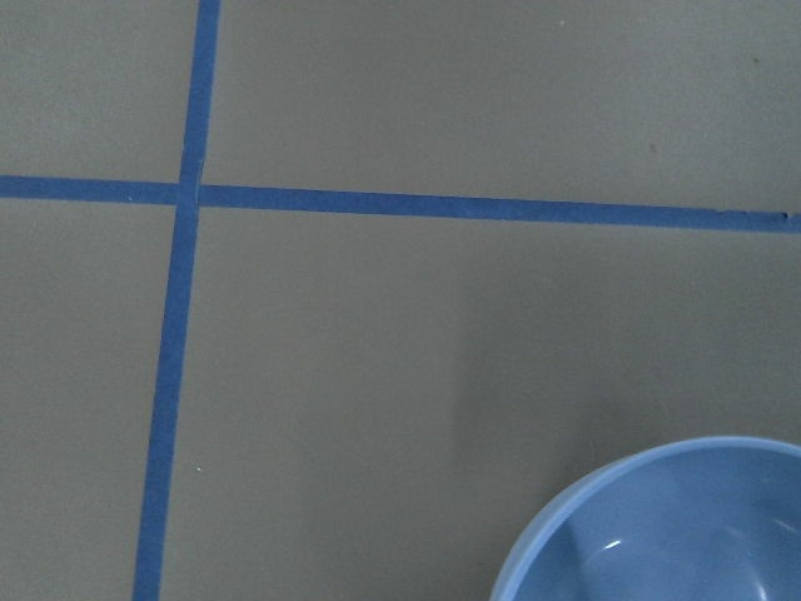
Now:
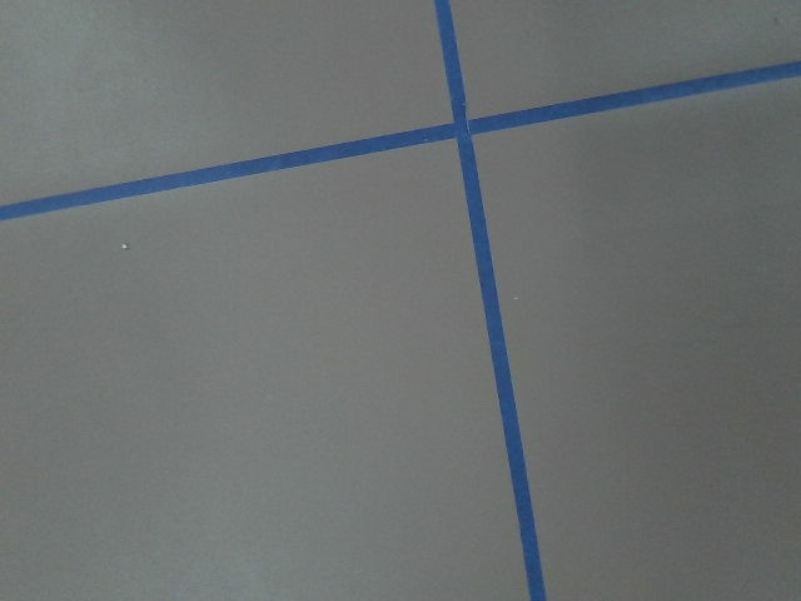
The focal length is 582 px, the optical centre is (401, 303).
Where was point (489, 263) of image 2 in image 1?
[180, 404]
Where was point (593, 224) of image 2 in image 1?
[351, 376]
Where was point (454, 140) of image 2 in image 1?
[174, 207]
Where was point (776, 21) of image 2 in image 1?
[656, 149]
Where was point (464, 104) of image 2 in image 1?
[205, 162]
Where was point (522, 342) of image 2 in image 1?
[198, 543]
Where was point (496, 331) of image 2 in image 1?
[161, 516]
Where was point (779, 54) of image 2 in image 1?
[654, 192]
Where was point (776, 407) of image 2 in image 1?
out of view
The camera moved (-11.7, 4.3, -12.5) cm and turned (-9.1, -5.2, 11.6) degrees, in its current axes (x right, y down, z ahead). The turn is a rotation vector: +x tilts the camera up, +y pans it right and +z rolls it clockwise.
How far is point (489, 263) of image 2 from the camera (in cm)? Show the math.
Same point in image 1: (180, 404)
Lens distortion: small
With the camera's turn undone = (180, 404) rotated by (9.1, 5.2, -11.6) degrees = (256, 345)
Disparity in x = 256 − 489 = -233 px
Pixels from centre = 256 − 401 = -145 px
Depth = (focal length × move right − pixels from centre × move ahead) ÷ disparity = (582 × (-11.7) − (-145) × (-12.5)) ÷ (-233) = (-6809.4 − 1812.5) ÷ (-233) = -8621.9 ÷ (-233) = 37.0 cm
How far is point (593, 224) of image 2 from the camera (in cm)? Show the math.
Same point in image 1: (351, 376)
Lens distortion: small
With the camera's turn undone = (351, 376) rotated by (9.1, 5.2, -11.6) degrees = (410, 287)
Disparity in x = 410 − 593 = -183 px
Pixels from centre = 410 − 401 = 9 px
Depth = (focal length × move right − pixels from centre × move ahead) ÷ disparity = (582 × (-11.7) − 9 × (-12.5)) ÷ (-183) = (-6809.4 − (-112.5)) ÷ (-183) = -6696.9 ÷ (-183) = 36.6 cm
